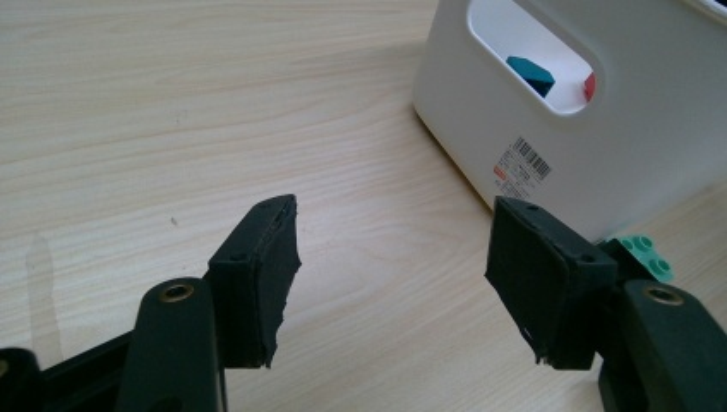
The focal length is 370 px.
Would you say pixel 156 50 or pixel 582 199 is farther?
pixel 156 50

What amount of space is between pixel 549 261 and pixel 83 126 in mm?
263

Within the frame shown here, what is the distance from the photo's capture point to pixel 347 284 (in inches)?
7.82

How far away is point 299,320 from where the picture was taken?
0.599ft

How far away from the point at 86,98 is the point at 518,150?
267 mm

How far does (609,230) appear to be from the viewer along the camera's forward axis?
7.93 inches

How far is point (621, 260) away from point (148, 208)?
264mm

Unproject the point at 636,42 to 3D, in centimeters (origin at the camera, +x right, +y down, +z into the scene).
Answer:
(10.2, -6.1, 13.7)

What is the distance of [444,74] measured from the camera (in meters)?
0.23

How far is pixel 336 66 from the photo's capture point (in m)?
0.31

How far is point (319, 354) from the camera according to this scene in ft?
0.58

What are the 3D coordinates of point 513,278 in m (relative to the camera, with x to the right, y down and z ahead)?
(0.036, 0.017, 0.089)

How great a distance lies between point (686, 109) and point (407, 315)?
0.477 feet

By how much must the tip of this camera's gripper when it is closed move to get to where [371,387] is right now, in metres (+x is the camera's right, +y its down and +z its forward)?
(-0.006, 0.076, 0.058)

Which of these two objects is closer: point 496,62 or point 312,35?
point 496,62

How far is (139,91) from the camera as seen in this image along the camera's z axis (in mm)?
249

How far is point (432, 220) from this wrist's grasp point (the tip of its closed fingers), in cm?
12.5

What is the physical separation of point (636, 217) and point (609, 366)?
0.540 ft

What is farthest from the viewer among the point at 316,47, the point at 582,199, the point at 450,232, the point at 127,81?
the point at 316,47

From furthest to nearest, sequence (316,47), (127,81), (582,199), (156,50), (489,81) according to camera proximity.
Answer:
(316,47)
(156,50)
(127,81)
(489,81)
(582,199)

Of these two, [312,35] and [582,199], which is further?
[312,35]

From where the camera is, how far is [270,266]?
0.08 meters

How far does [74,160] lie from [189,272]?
0.10m

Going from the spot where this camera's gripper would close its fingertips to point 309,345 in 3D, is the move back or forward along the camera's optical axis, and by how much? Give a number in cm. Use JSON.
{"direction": "forward", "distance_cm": 6.3}

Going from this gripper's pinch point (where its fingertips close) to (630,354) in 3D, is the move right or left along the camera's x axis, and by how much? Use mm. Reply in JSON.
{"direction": "right", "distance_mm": 35}

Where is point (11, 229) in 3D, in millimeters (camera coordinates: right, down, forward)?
(-172, 11, 181)

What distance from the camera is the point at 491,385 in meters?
0.18
